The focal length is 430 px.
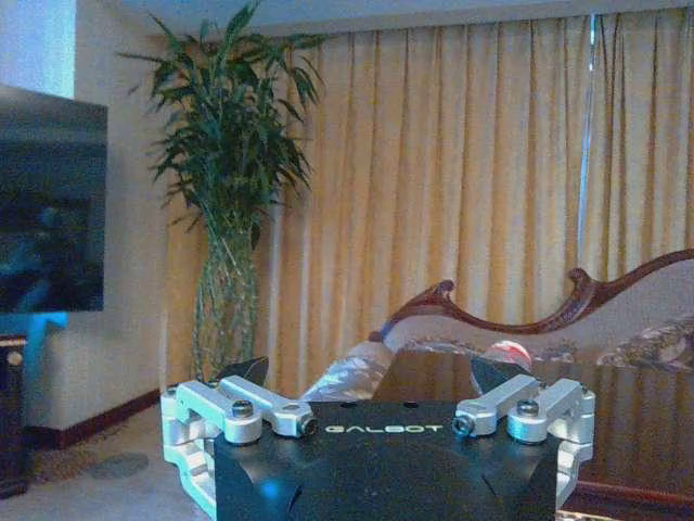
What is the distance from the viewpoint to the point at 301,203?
2589mm

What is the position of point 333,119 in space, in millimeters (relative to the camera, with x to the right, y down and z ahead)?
(-95, -876, 2550)

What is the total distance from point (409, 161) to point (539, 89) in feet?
2.615

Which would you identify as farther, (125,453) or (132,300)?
(132,300)

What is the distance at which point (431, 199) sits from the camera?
2433 millimetres

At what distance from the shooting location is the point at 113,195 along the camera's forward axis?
2.304m

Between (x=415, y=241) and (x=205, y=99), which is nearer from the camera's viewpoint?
(x=205, y=99)

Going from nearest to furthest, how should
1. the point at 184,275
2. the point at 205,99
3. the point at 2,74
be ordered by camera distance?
the point at 205,99 → the point at 2,74 → the point at 184,275

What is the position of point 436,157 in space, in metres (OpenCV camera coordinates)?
(0.497, -0.617, 2.429)

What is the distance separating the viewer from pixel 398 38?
2.475m

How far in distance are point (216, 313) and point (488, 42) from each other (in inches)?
81.70

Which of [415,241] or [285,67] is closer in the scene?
[285,67]

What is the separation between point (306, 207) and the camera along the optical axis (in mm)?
2585

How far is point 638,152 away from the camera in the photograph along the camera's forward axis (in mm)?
2241

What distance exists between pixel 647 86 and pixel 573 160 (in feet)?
1.762

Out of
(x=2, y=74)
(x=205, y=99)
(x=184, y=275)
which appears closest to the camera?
(x=205, y=99)

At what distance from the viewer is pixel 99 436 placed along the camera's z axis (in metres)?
2.204

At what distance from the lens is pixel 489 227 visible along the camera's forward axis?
2.374 m

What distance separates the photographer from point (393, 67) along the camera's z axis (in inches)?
97.65

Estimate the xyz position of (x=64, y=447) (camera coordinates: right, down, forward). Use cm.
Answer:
(-139.3, 88.7, 206.3)

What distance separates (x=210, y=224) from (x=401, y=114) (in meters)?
1.283

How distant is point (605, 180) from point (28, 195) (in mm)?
2735

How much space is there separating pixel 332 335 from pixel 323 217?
71.3cm
